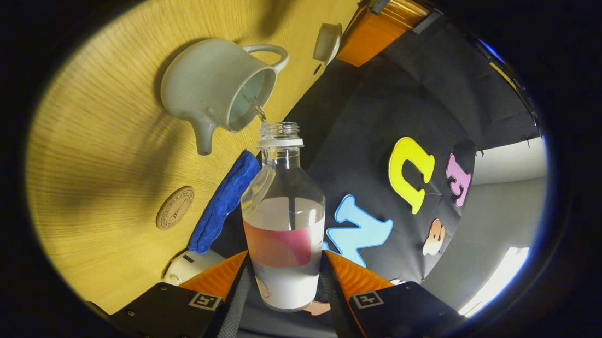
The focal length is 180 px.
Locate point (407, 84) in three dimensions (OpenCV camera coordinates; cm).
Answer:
(61.7, -55.3, 74.3)

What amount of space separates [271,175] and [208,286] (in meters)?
0.091

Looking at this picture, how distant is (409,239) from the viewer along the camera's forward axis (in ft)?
2.167

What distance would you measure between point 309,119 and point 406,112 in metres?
0.519

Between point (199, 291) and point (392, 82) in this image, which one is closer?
point (199, 291)

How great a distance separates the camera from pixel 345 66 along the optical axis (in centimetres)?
68.6

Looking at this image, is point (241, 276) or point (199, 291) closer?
point (199, 291)

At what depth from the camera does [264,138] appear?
108mm

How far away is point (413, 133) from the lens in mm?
718

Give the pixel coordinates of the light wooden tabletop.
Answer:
(97,156)

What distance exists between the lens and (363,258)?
1.945 feet

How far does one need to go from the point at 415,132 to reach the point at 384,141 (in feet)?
0.740

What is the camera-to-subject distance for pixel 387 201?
656mm

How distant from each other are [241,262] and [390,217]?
0.705 m

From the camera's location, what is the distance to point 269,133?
10.8 centimetres

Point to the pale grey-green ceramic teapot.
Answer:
(212, 94)

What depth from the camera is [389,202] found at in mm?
657

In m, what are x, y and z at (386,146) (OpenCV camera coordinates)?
(0.374, -0.117, 0.693)
